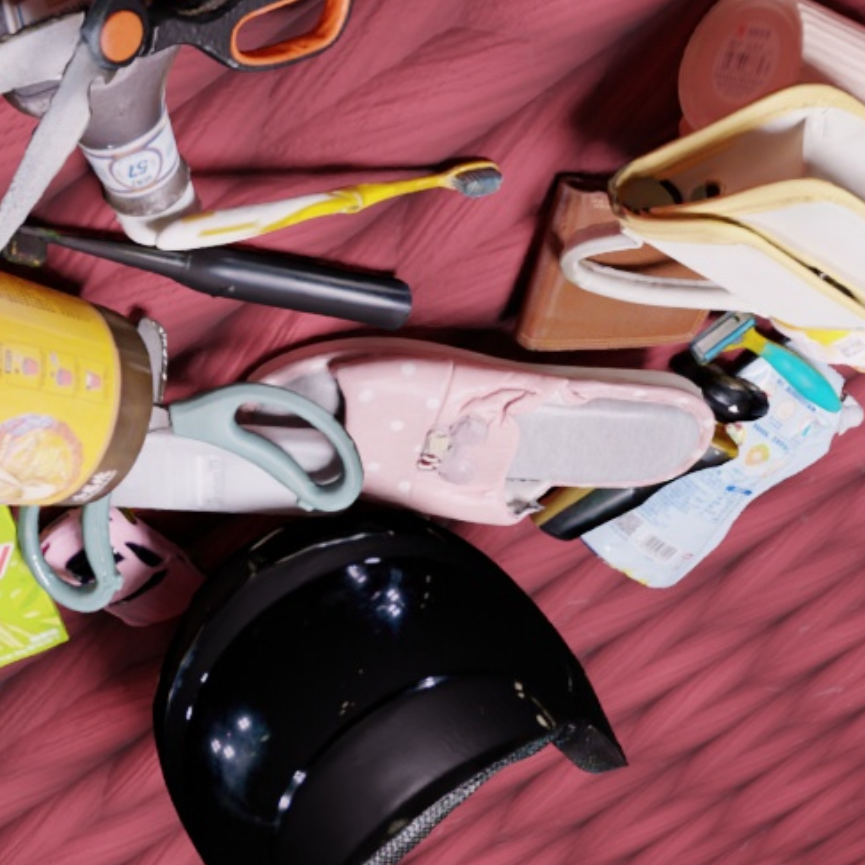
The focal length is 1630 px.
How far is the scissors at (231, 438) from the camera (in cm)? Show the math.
Opposite edges: (22, 558), (341, 425)
Real span across the view ≈ 17.3 cm
Span in pixels = √((341 − 22)² + (558 − 425)²) = 346 px
Depth = focal length × real span ÷ span in pixels = 1630 × 17.3 ÷ 346 = 81.5 cm
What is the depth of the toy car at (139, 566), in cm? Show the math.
Opposite edges: (59, 517), (182, 611)
Real span across the view ≈ 8.5 cm
Span in pixels = √((182 − 59)² + (611 − 517)²) = 155 px
Depth = focal length × real span ÷ span in pixels = 1630 × 8.5 ÷ 155 = 89.4 cm
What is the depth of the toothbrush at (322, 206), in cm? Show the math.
Opposite edges: (141, 241), (499, 173)
Real span across the view ≈ 16.7 cm
Span in pixels = √((499 − 141)² + (241 − 173)²) = 364 px
Depth = focal length × real span ÷ span in pixels = 1630 × 16.7 ÷ 364 = 74.8 cm
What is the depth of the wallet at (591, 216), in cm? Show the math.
Opposite edges: (516, 316), (709, 316)
Real span across the view ≈ 10.4 cm
Span in pixels = 709 − 516 = 193 px
Depth = focal length × real span ÷ span in pixels = 1630 × 10.4 ÷ 193 = 87.8 cm
